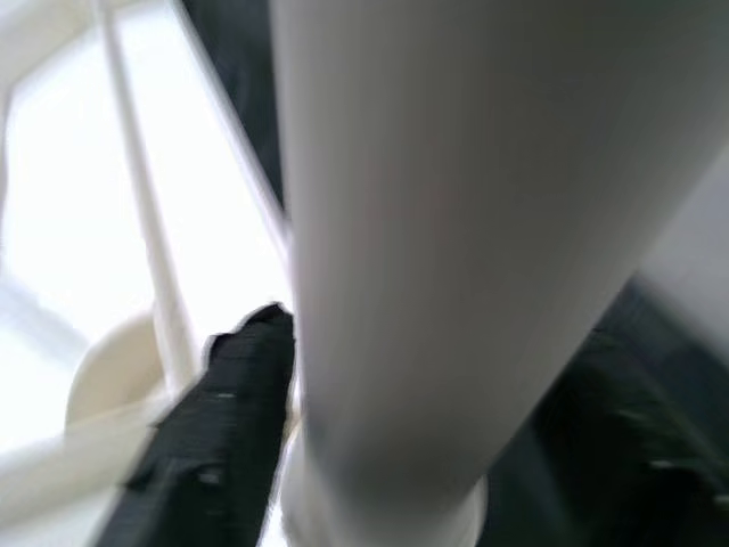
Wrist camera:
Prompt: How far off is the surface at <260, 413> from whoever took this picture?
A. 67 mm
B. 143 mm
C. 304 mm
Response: A. 67 mm

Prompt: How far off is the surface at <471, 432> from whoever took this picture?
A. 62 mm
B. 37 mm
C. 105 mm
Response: A. 62 mm

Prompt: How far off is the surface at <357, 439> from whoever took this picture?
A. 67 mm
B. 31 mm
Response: A. 67 mm

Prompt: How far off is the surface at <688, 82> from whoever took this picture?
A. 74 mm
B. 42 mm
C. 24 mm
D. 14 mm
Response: B. 42 mm

